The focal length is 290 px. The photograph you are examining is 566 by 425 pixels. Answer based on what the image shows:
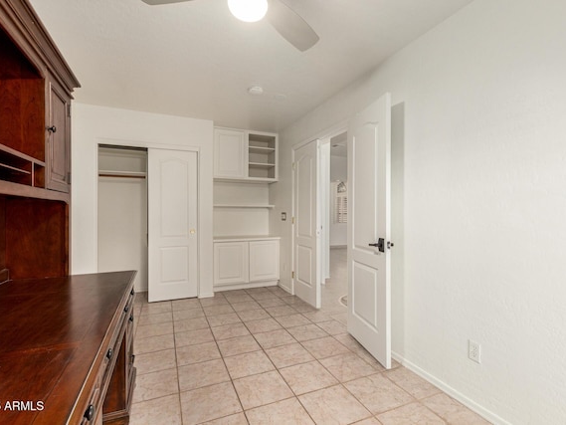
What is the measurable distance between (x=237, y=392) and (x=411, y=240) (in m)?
1.65

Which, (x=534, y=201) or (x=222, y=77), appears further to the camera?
(x=222, y=77)

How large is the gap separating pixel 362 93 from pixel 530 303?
211 cm

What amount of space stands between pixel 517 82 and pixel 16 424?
234cm

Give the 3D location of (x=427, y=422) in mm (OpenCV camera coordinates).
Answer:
(836, 1215, 1648)

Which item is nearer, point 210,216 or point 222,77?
point 222,77

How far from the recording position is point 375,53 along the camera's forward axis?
230cm

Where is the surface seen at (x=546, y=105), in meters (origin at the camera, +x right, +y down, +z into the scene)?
(1.32, -0.54, 1.41)

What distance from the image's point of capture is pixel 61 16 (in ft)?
6.41

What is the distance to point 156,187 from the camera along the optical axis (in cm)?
387

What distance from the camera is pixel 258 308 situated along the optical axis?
366 cm

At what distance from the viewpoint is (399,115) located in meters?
2.27

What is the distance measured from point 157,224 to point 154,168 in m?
0.73

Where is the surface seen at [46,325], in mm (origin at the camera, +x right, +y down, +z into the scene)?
(-918, 440, 1150)

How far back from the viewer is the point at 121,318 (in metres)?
1.50

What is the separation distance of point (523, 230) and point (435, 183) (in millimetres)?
610

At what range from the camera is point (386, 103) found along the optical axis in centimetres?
216

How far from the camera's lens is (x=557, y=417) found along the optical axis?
4.45ft

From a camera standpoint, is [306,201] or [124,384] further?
[306,201]

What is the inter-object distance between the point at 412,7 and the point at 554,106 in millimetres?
1015

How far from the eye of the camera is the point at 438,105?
1953mm

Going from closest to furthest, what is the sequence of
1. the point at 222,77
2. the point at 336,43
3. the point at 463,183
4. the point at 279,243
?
the point at 463,183, the point at 336,43, the point at 222,77, the point at 279,243

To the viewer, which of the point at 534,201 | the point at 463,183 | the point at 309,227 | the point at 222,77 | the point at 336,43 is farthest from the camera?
the point at 309,227
